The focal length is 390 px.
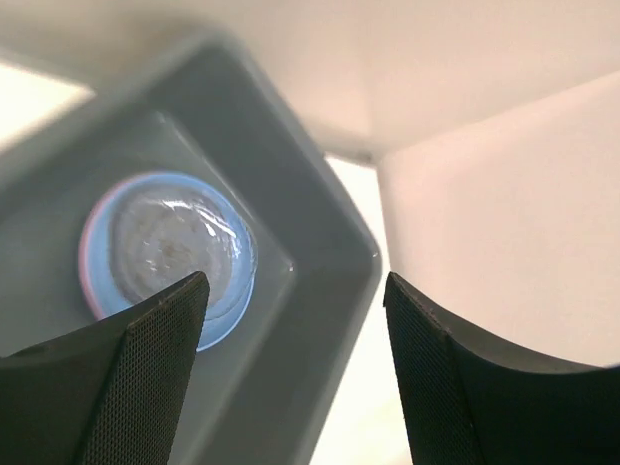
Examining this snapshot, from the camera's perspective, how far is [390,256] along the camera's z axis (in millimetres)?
859

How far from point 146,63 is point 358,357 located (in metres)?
0.560

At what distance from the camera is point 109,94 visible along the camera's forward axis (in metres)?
0.304

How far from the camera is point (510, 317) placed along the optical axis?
0.709 metres

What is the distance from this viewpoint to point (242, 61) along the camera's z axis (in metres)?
0.412

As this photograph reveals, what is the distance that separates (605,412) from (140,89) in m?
0.355

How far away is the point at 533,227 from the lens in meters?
0.685

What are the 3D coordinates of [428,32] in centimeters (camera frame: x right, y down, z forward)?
(14.1, -23.8, 46.5)

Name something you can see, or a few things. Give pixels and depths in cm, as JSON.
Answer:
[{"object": "bin", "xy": [319, 240], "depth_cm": 55.6}]

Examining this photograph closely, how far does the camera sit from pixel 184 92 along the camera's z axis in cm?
45.2

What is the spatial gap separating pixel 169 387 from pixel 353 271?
0.441 metres

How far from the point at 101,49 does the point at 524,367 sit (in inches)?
19.17

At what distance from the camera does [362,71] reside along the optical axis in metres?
0.533

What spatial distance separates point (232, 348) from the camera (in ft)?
1.636

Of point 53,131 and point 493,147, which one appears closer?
point 53,131

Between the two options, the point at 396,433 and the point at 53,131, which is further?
the point at 396,433

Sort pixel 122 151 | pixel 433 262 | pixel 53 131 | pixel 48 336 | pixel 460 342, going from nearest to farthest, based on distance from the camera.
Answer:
pixel 460 342, pixel 53 131, pixel 48 336, pixel 122 151, pixel 433 262

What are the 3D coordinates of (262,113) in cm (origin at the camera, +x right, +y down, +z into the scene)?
(-5.4, -13.6, 45.0)
